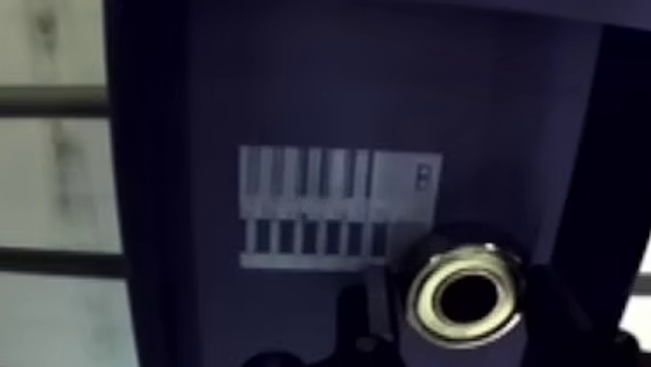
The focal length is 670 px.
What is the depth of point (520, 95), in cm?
15.8
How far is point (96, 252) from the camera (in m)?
0.19
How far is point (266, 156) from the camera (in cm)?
16.3
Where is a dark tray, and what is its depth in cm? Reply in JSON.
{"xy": [142, 154], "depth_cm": 13.9}
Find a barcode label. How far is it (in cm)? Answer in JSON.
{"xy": [339, 207], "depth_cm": 17.2}
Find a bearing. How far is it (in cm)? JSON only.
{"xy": [468, 294], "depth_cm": 18.0}
